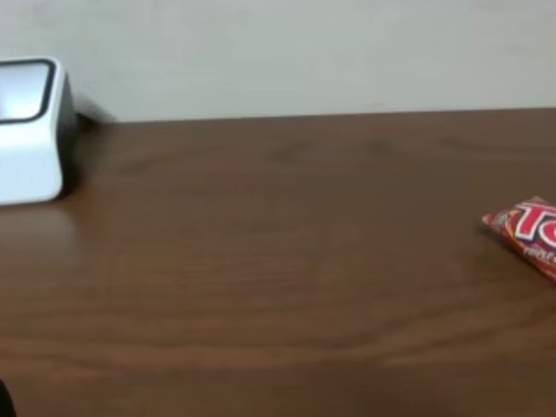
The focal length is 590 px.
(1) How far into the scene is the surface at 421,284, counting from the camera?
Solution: Approximately 375 millimetres
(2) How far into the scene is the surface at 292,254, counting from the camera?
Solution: Approximately 408 millimetres
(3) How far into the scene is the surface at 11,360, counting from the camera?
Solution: Approximately 333 millimetres
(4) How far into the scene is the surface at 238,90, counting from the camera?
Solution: Approximately 601 millimetres
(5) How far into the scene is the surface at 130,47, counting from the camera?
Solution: Approximately 579 millimetres
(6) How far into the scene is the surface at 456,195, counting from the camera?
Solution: Approximately 468 millimetres
